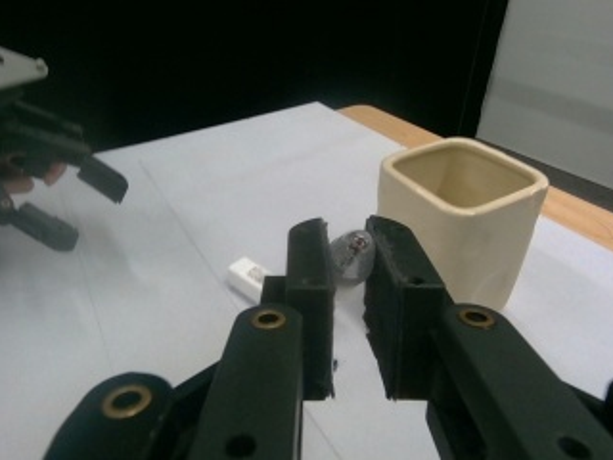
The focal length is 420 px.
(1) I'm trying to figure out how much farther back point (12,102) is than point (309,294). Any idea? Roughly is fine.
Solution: 23 centimeters.
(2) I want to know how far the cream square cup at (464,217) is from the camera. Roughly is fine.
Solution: 22 centimeters.
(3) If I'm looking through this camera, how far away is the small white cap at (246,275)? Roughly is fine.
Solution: 31 centimeters.
